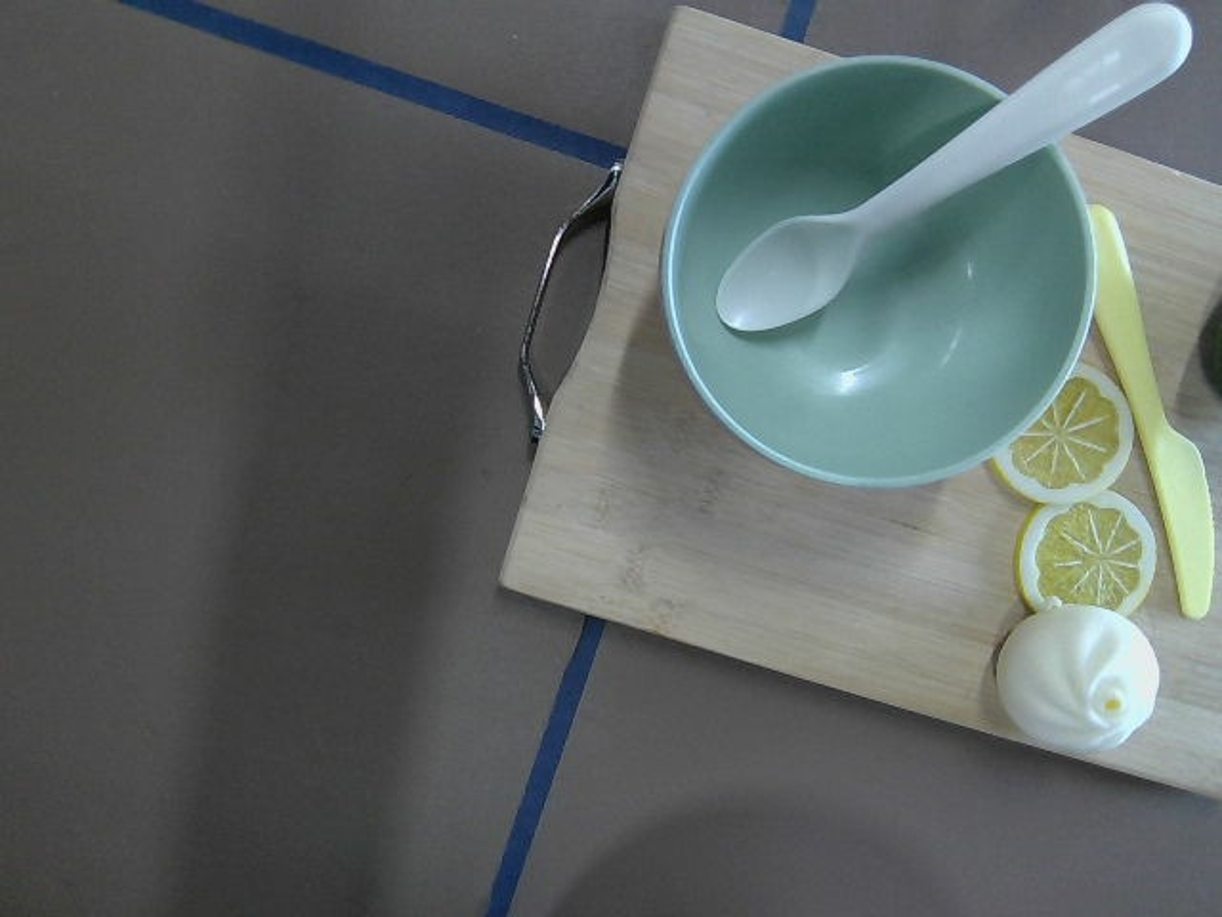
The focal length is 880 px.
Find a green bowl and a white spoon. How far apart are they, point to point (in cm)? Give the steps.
Green bowl: at (951, 335), depth ≈ 32.1 cm
White spoon: at (791, 272), depth ≈ 31.6 cm
Difference across the image ≈ 6.3 cm
Depth difference = 32.1 - 31.6 = 0.5 cm
Distance = sqrt(difference across the image^2 + depth difference^2) = sqrt(6.3^2 + 0.5^2) = 6.3 cm
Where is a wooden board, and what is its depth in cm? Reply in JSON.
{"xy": [655, 526], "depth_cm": 35.5}
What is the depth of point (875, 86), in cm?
28.4
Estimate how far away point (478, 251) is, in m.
0.354
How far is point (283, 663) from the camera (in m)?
0.362
